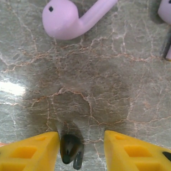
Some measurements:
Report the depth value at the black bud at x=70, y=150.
That's 0.083 meters.
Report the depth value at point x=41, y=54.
That's 0.068 meters.
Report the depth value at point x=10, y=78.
That's 0.072 meters.
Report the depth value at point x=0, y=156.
That's 0.058 meters.
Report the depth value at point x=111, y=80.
That's 0.077 meters.
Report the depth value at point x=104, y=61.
That's 0.072 meters.
